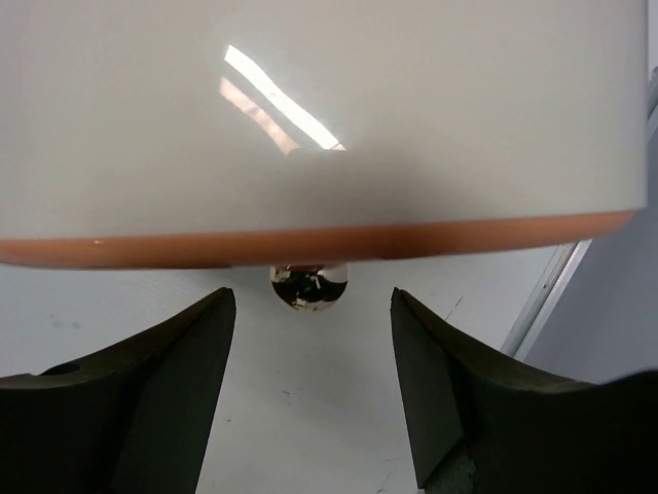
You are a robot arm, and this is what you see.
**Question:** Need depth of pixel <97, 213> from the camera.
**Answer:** 7.0cm

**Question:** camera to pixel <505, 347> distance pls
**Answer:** 34.9cm

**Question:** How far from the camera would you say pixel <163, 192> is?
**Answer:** 7.0cm

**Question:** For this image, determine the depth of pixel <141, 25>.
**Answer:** 6.6cm

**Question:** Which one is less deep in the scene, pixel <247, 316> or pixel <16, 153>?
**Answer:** pixel <16, 153>

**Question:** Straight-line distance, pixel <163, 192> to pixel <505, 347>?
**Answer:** 34.6cm

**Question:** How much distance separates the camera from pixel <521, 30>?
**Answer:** 7.9cm

